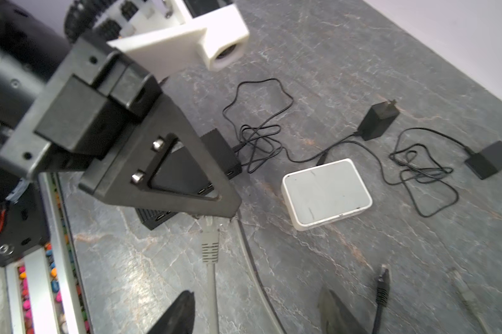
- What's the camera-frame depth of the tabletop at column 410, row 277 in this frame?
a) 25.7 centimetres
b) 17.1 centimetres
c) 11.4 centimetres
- a
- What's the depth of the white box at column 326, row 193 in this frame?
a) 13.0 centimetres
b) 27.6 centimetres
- b
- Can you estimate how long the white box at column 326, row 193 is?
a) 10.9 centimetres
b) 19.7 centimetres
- a
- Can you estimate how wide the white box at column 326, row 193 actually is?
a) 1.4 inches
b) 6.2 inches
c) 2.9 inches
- c
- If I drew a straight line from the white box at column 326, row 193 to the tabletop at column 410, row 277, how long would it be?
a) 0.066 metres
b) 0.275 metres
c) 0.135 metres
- c
